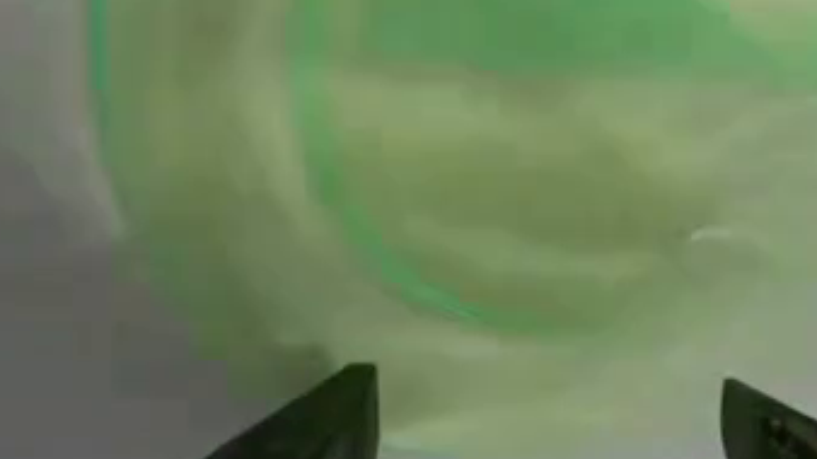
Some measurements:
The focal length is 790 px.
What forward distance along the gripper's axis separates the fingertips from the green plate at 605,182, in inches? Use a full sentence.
To be level with the green plate at 605,182, the gripper must still advance 1.8 inches.
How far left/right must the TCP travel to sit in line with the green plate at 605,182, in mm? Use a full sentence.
Laterally, the green plate at 605,182 lies away from the gripper tips by 16 millimeters to the right.
